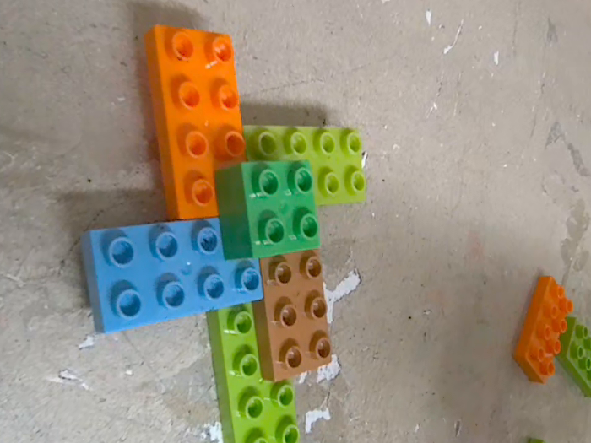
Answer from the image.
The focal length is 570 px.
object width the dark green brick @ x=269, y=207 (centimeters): 3.6
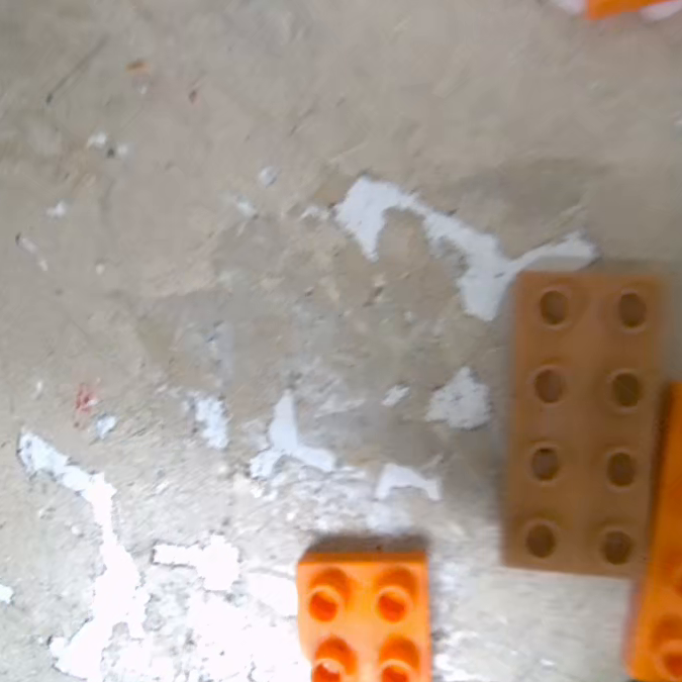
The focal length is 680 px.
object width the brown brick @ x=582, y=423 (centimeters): 3.3
